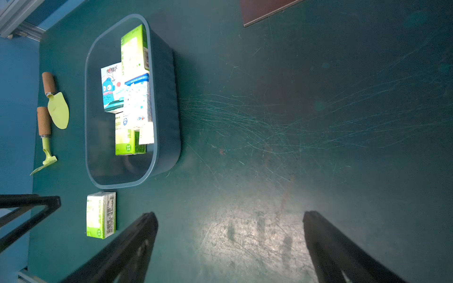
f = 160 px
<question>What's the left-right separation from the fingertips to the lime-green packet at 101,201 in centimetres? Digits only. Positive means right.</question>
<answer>-24.2</answer>
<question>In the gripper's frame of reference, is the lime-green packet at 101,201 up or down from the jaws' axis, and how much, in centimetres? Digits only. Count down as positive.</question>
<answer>15.7</answer>
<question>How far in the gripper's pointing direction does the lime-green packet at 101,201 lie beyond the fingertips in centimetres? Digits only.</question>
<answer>15.4</answer>
